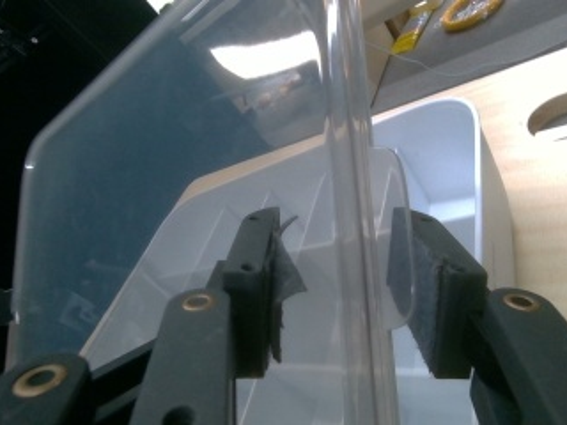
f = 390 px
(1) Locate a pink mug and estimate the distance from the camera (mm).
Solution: There isn't a pink mug in this view.
(2) Locate the box with one point.
Solution: (x=466, y=160)
(3) What's the camera's distance to the point at (x=385, y=323)? Answer in mm.
Solution: 93 millimetres
(4) Checking: how far is the lid at (x=146, y=160) from my camera right now? Answer in mm.
Solution: 237 millimetres
(5) Camera-to-point at (x=38, y=335) range? Answer in mm.
Solution: 261 millimetres
